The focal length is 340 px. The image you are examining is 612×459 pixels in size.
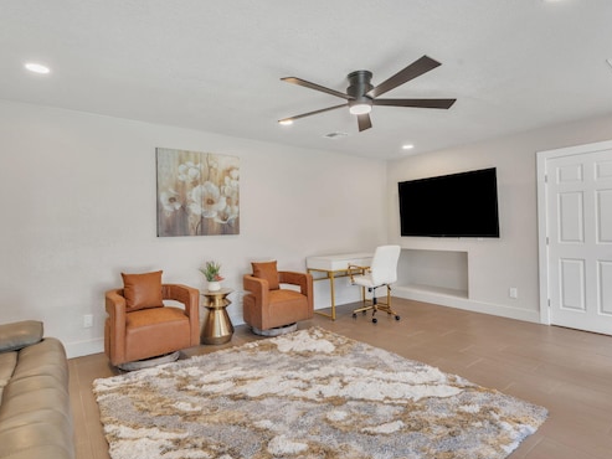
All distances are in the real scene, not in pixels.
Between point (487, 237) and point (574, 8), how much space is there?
3.57m

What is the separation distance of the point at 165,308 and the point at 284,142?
2.76 meters

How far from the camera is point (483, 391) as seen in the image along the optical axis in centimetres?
266

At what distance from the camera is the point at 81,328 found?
3.51 metres

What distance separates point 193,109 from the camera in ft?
11.4

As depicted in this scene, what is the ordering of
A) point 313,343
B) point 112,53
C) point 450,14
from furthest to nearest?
point 313,343
point 112,53
point 450,14

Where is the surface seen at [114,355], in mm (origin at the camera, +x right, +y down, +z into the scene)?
(-1681, 1104, 2995)

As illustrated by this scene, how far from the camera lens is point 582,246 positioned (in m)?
4.17

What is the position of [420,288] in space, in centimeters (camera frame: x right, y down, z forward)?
(201, 104, 616)

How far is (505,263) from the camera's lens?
4.88 m

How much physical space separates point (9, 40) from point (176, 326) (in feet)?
8.24

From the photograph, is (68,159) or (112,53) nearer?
(112,53)

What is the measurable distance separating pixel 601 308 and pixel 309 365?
348cm

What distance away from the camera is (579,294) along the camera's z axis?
422 centimetres

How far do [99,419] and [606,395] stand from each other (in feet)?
11.9

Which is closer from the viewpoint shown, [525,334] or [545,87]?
[545,87]

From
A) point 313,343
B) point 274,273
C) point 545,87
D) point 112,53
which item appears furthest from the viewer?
point 274,273

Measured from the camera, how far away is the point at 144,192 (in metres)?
3.88

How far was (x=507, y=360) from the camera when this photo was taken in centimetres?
332

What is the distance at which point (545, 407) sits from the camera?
8.08ft

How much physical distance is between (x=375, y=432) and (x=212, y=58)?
2709mm

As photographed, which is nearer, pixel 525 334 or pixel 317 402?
pixel 317 402

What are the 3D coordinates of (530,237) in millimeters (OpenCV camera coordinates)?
(2957, 105, 4621)
